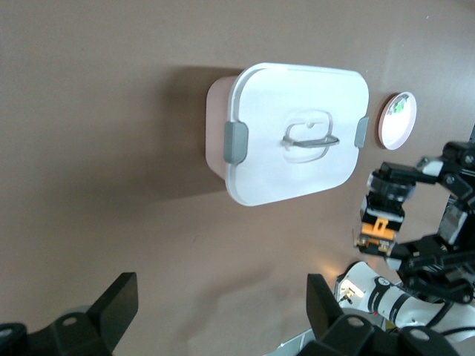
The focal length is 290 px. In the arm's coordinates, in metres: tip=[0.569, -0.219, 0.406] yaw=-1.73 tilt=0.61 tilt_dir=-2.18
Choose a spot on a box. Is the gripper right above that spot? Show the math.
Box: pixel (297, 133)
Spot straight below the gripper: (105, 151)
Gap right in the picture: about 0.295 m
Gap up in the picture: about 0.020 m
Picture right, in the arm's axes = (cos(yaw), sin(yaw)) = (cos(-1.73), sin(-1.73)) = (-0.159, -0.987)
Picture up, in the arm's axes = (-sin(yaw), cos(yaw)) = (0.987, -0.159)
Move = gap right * picture right + gap up * picture up = 0.295 * (-0.159, -0.987) + 0.020 * (0.987, -0.159) = (-0.027, -0.294) m
New position = tip + move = (0.569, -0.219) + (-0.027, -0.294) = (0.542, -0.513) m
Distance to move = sqrt((-0.027)^2 + (-0.294)^2) = 0.295 m
Lined up (within 0.02 m)? 0.295 >= 0.02, so no
